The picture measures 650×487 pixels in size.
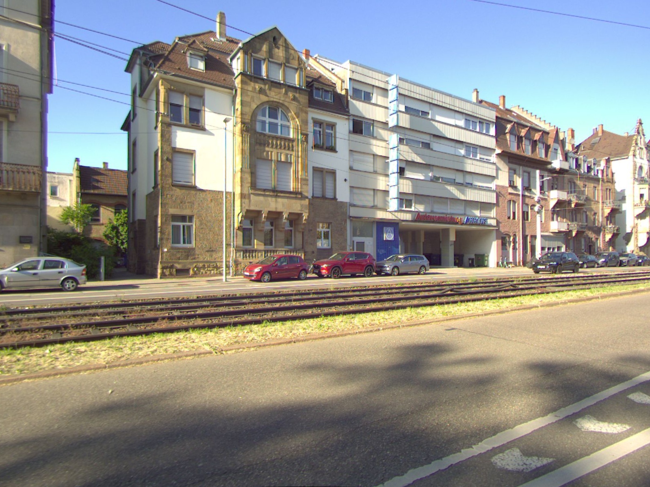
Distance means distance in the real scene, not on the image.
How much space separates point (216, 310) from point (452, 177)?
113 feet

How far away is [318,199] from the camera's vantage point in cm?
3006

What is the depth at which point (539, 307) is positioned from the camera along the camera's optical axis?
9821 millimetres

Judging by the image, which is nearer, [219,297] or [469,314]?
[469,314]

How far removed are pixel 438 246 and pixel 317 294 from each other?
103ft

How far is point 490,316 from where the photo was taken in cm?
832

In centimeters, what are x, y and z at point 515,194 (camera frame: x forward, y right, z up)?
(4566, 2128, 530)

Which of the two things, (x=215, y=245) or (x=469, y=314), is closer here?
(x=469, y=314)

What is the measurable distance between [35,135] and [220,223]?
420 inches

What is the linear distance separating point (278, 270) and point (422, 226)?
1028 inches

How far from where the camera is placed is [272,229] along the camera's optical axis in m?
27.7

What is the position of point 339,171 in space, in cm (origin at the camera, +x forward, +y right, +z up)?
(3122, 108, 534)

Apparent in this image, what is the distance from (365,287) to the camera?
52.4 feet

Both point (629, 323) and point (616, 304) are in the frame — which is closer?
point (629, 323)

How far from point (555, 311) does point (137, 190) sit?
25524mm

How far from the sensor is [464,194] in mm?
40135

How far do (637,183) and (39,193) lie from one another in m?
77.5

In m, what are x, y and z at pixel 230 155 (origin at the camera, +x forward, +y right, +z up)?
(25.90, -6.17, 5.50)

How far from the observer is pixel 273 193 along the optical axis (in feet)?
87.6

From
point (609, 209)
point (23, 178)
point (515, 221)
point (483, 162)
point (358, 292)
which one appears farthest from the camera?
point (609, 209)

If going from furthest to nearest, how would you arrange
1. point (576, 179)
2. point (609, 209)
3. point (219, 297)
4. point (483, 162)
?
point (609, 209)
point (576, 179)
point (483, 162)
point (219, 297)

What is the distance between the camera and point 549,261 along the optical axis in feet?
99.6

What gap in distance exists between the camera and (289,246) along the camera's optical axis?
28.2m
